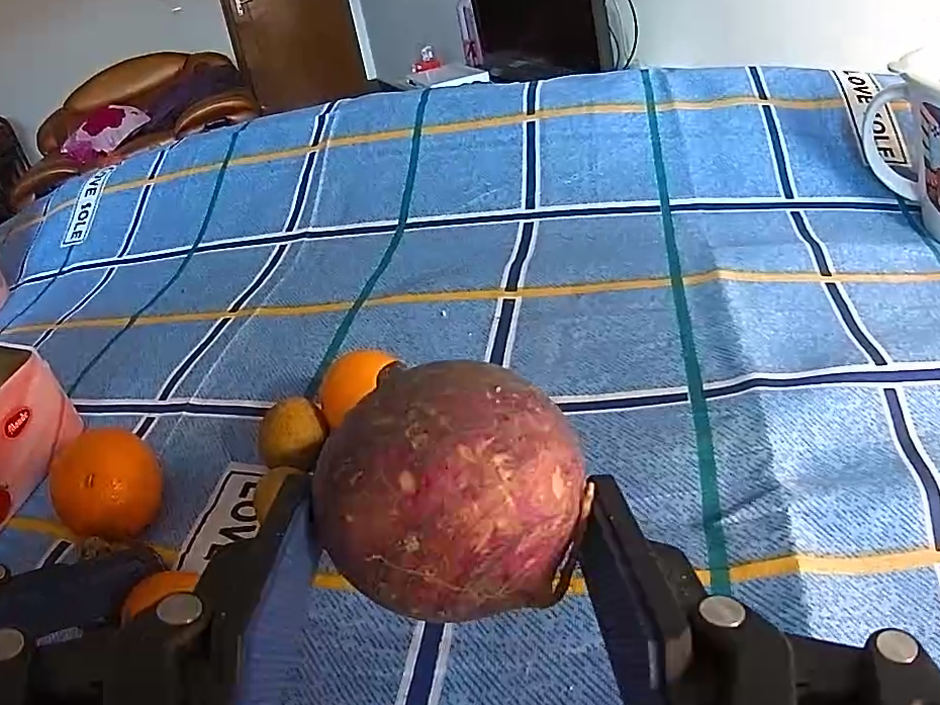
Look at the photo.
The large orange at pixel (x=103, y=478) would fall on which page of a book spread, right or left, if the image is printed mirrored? right
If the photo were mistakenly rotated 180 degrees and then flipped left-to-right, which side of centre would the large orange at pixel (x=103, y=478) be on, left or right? left
